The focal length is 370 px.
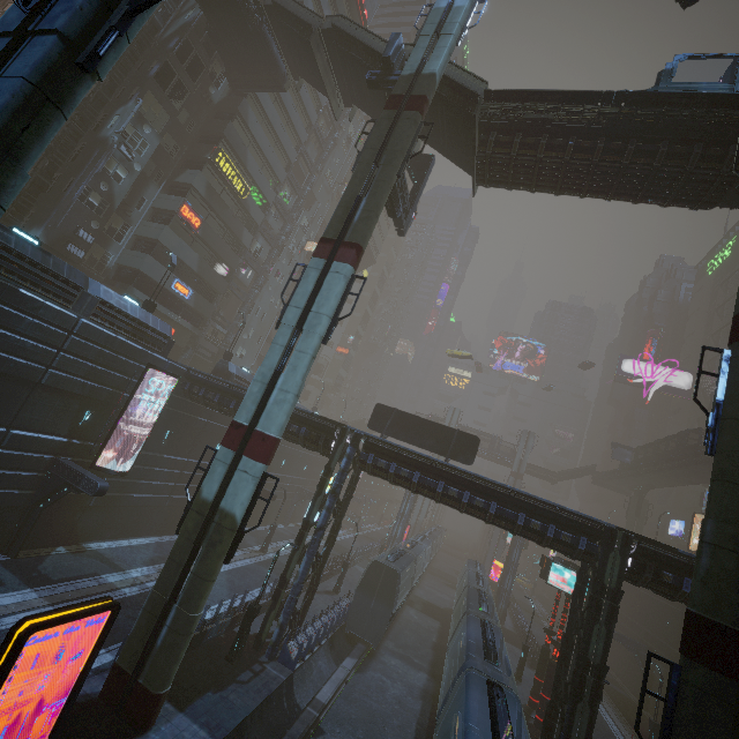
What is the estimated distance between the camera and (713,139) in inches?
646

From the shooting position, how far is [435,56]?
1931 centimetres

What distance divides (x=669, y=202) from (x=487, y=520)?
18.2 meters

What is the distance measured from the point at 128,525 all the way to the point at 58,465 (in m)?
8.16

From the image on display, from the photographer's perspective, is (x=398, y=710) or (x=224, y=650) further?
(x=398, y=710)

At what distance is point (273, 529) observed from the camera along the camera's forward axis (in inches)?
1319

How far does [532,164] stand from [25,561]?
32765 mm

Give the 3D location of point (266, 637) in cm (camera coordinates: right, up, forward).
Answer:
(-529, -1375, 1892)

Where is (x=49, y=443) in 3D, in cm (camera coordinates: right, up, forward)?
(-1635, -380, 1886)

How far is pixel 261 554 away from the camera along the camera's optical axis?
32562mm

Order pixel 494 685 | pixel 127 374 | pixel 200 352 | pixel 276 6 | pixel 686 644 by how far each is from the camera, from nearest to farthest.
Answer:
pixel 686 644
pixel 494 685
pixel 127 374
pixel 276 6
pixel 200 352

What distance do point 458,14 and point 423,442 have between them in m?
24.9

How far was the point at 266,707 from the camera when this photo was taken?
15.7 metres

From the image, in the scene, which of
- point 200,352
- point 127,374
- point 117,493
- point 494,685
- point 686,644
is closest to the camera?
point 686,644

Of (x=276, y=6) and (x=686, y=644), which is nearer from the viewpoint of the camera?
(x=686, y=644)

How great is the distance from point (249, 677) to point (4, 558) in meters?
13.3

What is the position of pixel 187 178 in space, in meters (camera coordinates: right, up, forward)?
(-16.20, 17.02, 32.91)

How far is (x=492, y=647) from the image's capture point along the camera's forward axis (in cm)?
1689

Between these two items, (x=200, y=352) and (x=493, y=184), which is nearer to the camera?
(x=493, y=184)

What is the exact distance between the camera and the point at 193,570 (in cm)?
1327

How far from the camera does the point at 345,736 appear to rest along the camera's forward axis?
17.1 meters

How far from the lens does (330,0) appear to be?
138ft

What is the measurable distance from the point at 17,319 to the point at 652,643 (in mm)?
53789
